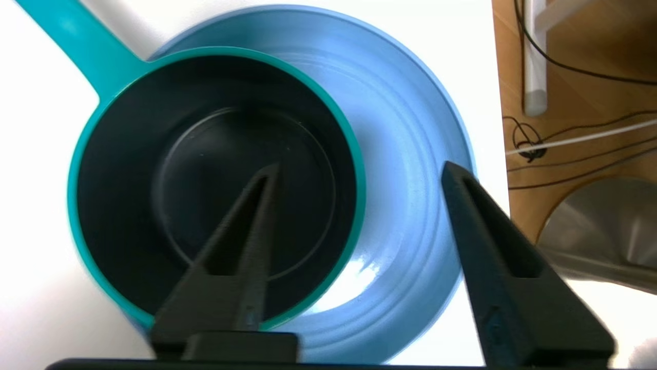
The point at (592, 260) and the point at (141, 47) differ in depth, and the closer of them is the point at (141, 47).
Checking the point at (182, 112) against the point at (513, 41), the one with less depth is the point at (182, 112).
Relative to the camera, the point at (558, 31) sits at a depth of one hundred two centimetres.
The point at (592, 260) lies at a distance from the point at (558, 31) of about seventy-one centimetres.
